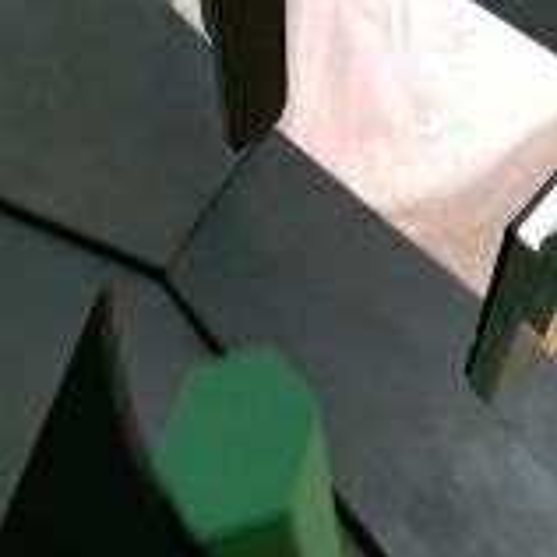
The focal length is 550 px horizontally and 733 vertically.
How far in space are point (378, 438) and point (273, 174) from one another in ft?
0.91

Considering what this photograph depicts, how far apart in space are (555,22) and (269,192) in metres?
0.50

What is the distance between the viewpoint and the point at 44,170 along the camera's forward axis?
42.4 cm

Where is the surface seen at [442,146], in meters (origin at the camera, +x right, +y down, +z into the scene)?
(0.184, -0.111, 0.617)

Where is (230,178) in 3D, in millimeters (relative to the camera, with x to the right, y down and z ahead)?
(-49, -78, 592)

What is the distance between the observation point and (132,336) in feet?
1.25

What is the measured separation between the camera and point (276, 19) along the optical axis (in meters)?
0.14

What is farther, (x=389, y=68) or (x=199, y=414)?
(x=389, y=68)

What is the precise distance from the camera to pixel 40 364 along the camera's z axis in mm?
282

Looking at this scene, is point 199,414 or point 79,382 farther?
point 79,382

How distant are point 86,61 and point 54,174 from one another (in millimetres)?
83

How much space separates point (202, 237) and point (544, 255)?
447 millimetres

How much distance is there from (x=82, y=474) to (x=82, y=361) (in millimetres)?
25

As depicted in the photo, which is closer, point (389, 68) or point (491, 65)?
point (491, 65)

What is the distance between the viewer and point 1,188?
1.302ft

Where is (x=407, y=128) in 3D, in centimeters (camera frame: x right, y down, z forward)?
(15.2, -13.2, 65.2)

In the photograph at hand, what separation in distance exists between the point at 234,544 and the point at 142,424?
0.600ft

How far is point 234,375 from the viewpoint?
0.468ft

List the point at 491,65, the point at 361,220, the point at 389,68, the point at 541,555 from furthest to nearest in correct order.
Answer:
the point at 389,68
the point at 491,65
the point at 361,220
the point at 541,555

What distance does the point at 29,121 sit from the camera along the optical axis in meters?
0.42

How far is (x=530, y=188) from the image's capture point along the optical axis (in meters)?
0.55

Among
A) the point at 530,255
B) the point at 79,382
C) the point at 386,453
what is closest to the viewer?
the point at 530,255

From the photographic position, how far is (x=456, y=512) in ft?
1.12
